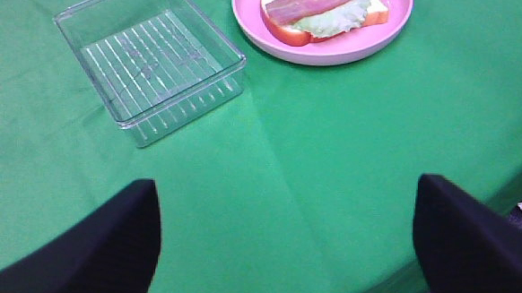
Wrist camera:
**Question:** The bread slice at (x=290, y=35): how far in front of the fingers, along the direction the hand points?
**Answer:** About 38.5 centimetres along the axis.

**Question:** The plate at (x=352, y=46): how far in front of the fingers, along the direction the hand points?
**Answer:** About 38.3 centimetres along the axis.

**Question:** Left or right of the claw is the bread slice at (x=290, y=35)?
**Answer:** The bread slice at (x=290, y=35)? right.

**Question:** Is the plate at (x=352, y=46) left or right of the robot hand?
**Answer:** For the plate at (x=352, y=46), it's right.

